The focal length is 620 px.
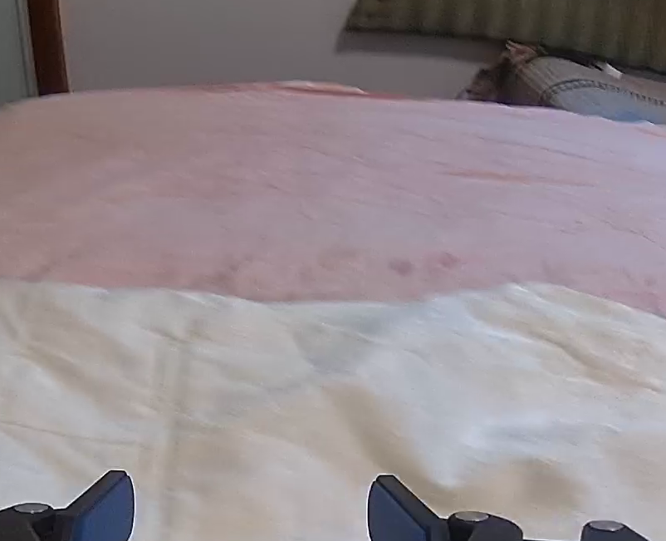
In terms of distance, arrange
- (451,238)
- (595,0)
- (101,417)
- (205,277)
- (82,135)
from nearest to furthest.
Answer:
1. (101,417)
2. (205,277)
3. (451,238)
4. (82,135)
5. (595,0)

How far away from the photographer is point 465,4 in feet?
4.484

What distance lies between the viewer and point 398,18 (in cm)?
138.9

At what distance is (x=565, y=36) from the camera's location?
1394 millimetres

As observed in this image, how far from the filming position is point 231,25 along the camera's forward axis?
1.417 m

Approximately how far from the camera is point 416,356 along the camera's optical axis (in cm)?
29.3

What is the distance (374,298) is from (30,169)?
341 millimetres

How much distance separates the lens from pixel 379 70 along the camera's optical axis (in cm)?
147.6

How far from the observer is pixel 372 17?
4.560 ft

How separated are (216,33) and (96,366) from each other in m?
1.309

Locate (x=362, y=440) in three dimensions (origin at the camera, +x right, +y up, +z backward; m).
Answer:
(0.013, -0.072, -0.259)

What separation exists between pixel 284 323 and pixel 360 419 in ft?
0.288

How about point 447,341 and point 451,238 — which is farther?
point 451,238

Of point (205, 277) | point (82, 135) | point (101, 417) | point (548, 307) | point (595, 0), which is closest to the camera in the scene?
point (101, 417)

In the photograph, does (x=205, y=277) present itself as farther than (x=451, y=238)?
No

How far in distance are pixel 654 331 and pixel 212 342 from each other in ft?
0.809

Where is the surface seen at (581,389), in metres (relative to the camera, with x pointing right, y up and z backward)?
(0.116, -0.052, -0.267)

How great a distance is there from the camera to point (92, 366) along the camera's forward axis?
11.46 inches

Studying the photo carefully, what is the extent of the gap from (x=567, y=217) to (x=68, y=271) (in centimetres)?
39.6

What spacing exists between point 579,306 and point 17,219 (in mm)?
382

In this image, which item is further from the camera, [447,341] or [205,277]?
[205,277]

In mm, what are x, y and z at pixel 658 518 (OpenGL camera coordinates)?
(134, -94, -208)

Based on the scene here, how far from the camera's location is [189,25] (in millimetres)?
1416
